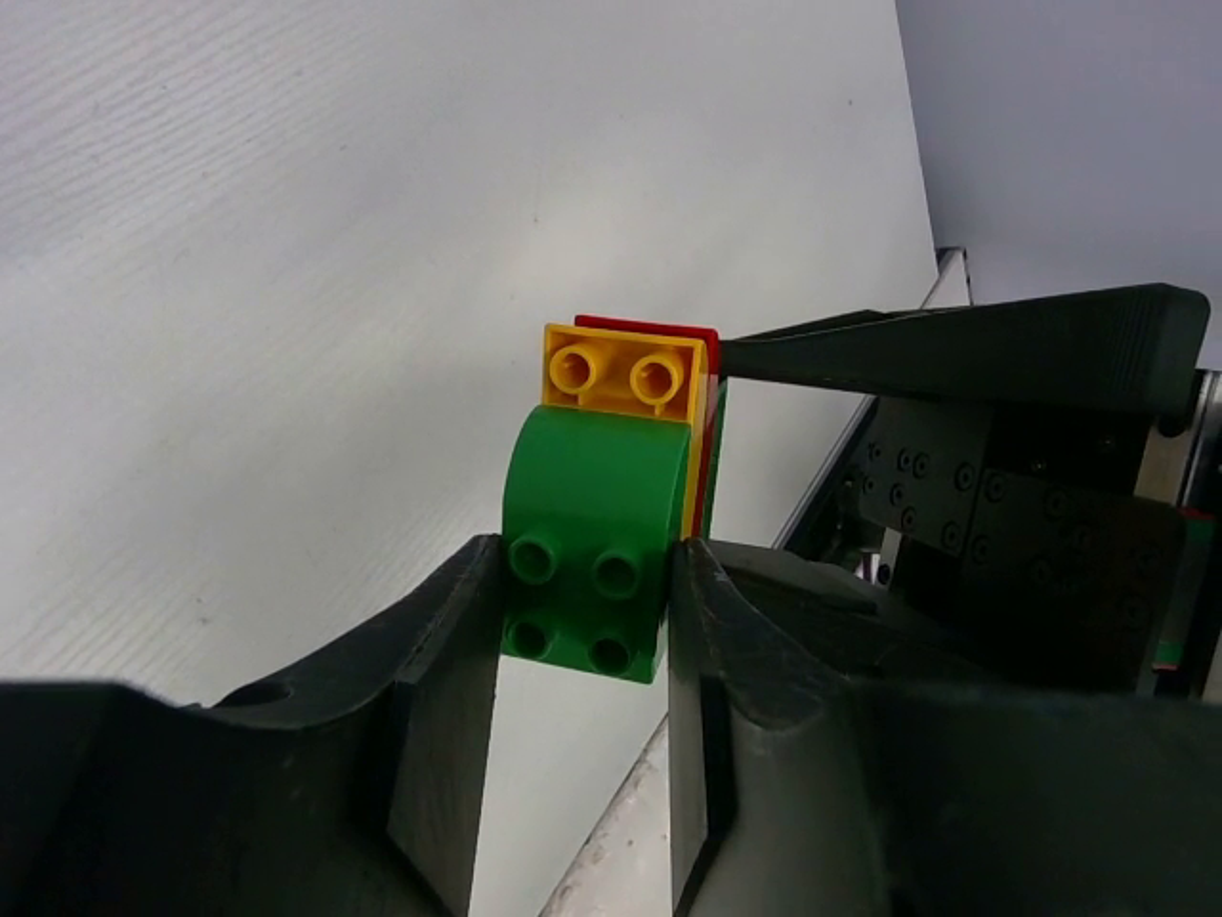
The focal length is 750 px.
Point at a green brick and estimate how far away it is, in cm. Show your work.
Position in the image: (592, 516)
Endpoints: (569, 668), (606, 415)
Size in the image = √((606 - 569)² + (668 - 415)²) = 256 px
Real size ≈ 4.9 cm
Distance = focal length · real size / size in the image = 750 · 4.9 / 256 = 14.4 cm
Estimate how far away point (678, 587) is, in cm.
11.4
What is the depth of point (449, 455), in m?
0.309
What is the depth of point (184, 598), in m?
0.240
